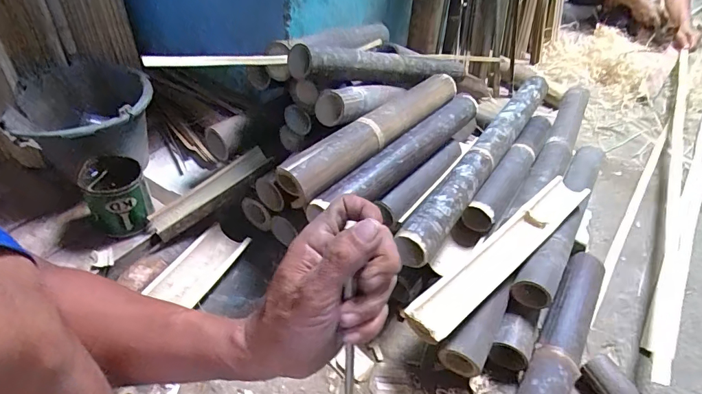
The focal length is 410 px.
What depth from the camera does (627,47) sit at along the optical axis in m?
1.448

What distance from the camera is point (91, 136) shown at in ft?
2.308

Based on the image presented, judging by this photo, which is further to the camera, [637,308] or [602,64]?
[602,64]

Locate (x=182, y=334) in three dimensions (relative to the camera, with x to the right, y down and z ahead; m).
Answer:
(-0.122, 0.099, 0.297)

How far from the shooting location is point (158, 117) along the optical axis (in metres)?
0.976

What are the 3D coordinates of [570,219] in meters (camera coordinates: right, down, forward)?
(0.402, 0.041, 0.755)

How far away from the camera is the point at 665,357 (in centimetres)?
65.6

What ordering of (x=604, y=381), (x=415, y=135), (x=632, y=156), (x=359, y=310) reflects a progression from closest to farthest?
(x=359, y=310) < (x=604, y=381) < (x=415, y=135) < (x=632, y=156)

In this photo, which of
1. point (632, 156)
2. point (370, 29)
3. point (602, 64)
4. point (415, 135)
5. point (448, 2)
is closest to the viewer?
point (415, 135)

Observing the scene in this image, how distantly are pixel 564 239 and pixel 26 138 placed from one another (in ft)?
3.076

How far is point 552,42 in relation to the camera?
1664 millimetres

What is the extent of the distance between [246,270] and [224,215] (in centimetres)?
13.3

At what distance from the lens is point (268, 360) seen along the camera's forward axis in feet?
0.915

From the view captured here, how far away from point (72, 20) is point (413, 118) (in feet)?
2.434

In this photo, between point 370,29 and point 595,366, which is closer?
point 595,366

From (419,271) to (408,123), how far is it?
280mm

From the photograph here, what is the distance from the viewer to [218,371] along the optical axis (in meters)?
0.299

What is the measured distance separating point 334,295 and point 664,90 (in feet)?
5.215

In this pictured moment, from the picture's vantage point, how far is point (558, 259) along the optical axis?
700mm

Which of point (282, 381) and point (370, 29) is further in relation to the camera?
point (370, 29)

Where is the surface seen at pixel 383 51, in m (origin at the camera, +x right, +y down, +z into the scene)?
(0.071, -0.316, 0.890)

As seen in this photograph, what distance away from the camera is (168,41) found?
3.397ft

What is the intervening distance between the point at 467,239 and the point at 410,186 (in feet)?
0.480
